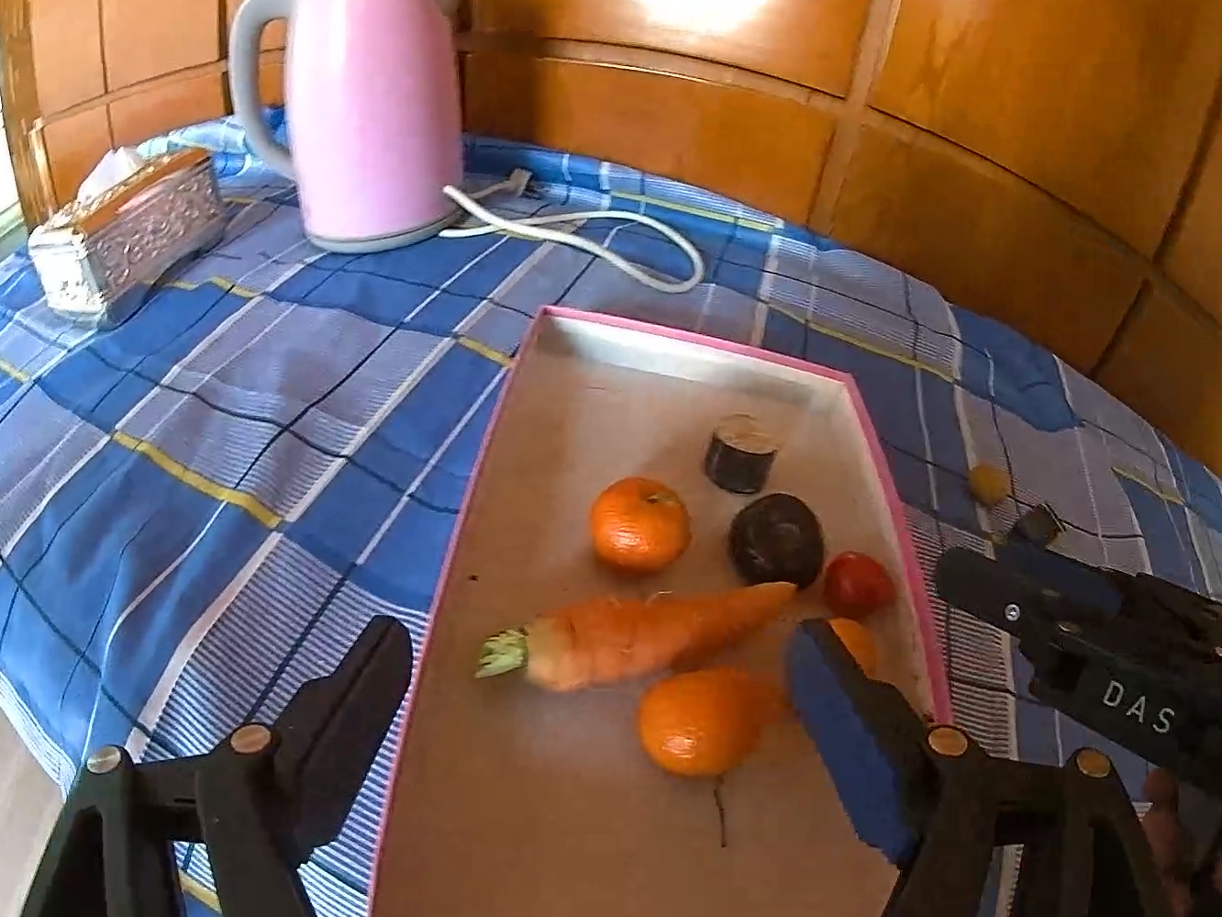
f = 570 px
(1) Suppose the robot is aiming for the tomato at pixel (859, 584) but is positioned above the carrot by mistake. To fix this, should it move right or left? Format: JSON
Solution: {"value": "right"}
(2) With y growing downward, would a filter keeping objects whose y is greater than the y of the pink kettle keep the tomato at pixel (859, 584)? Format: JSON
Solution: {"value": "yes"}
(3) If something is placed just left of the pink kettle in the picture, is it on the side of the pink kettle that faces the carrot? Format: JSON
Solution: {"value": "no"}
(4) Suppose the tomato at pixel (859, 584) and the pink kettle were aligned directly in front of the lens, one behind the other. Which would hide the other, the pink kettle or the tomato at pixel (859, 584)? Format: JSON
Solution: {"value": "the tomato"}
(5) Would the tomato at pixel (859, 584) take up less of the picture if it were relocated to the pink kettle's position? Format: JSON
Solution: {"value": "yes"}
